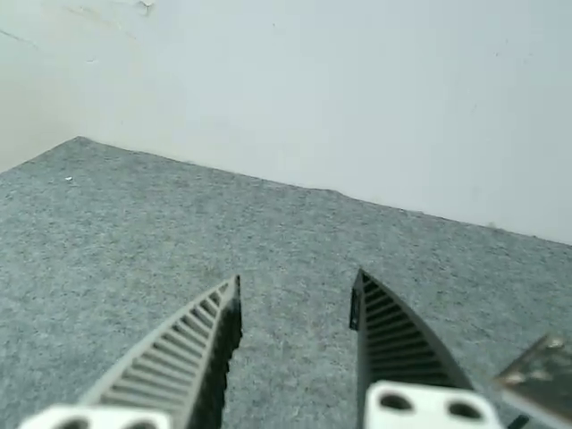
point (325, 91) camera range: 439 mm
shallower of point (480, 178) and point (212, 366): point (212, 366)
point (358, 97) depth (from camera): 432 mm
viewer distance to point (398, 265): 385 mm
depth of point (452, 191): 452 mm
